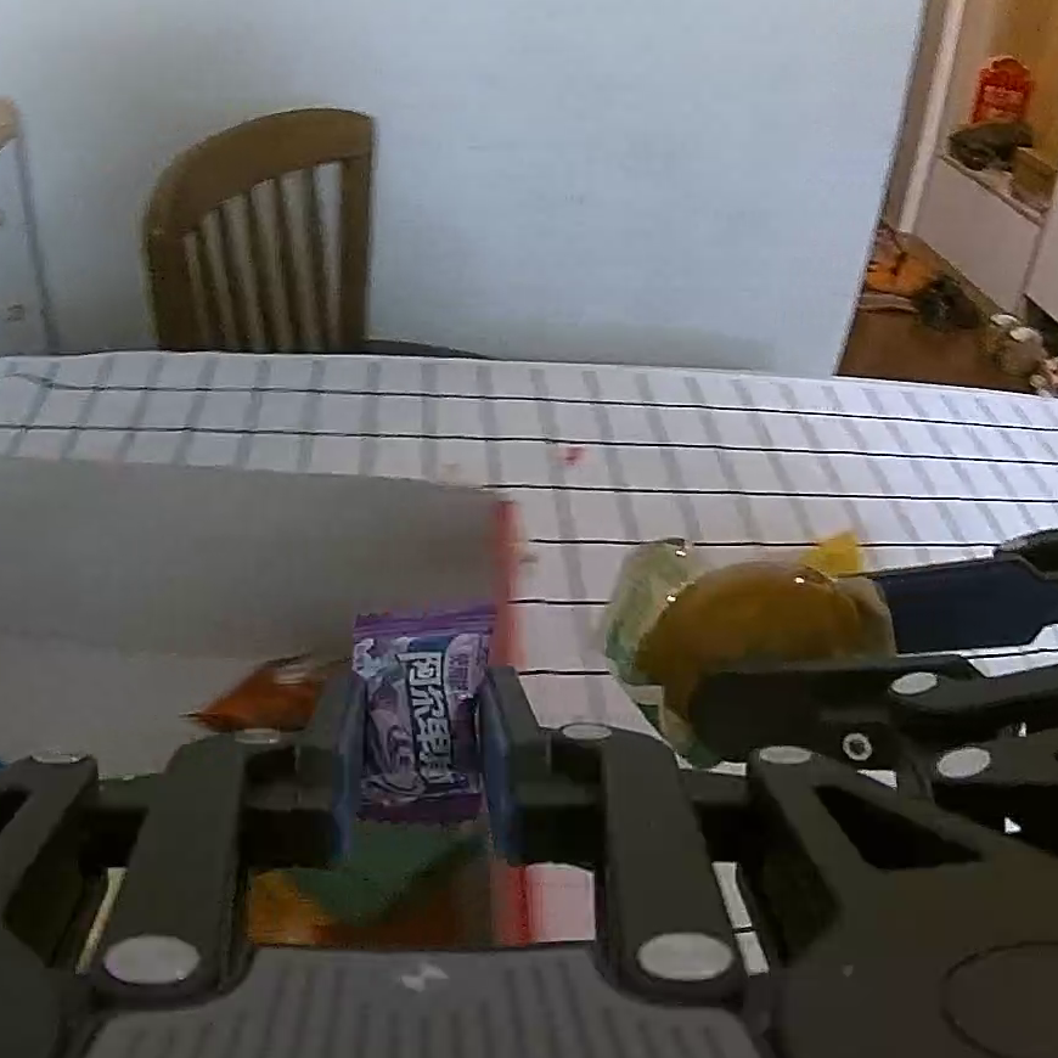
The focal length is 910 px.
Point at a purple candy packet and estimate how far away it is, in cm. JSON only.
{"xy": [418, 665], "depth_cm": 14.4}
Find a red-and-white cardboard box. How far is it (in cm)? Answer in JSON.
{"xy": [0, 606], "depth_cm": 41.1}
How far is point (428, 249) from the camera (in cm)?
127.4
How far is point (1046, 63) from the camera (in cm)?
231.8
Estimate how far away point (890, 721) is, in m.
0.12
